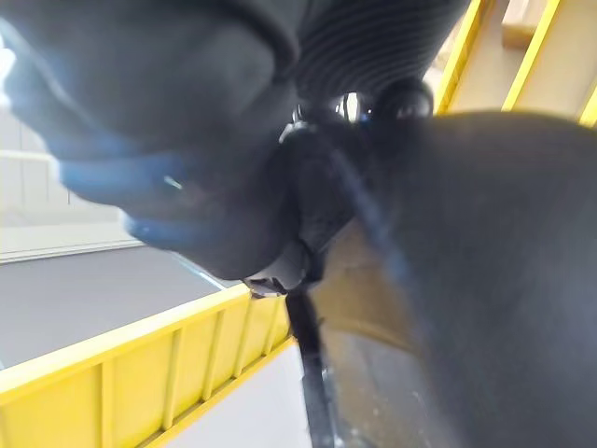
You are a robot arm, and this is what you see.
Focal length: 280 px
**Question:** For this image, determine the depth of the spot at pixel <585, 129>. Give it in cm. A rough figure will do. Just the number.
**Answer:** 6

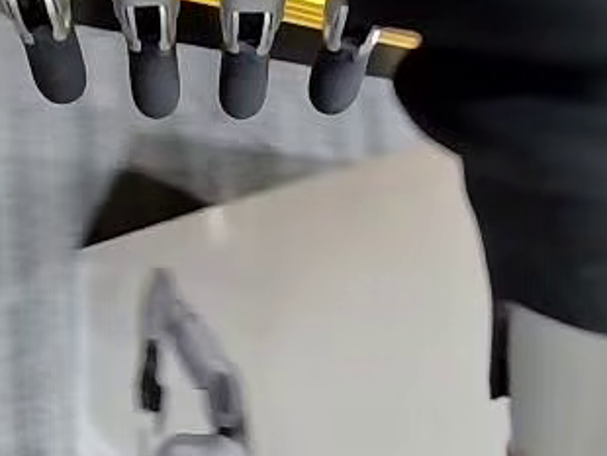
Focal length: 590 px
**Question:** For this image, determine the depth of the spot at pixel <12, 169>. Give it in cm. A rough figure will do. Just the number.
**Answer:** 57

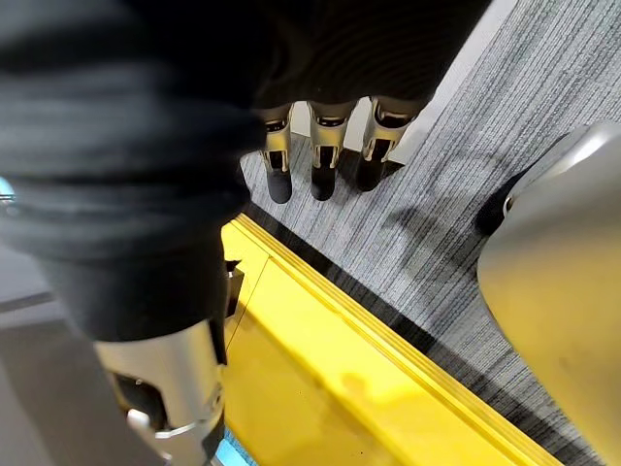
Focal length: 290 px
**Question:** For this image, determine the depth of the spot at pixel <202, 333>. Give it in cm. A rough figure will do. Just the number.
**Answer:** 7

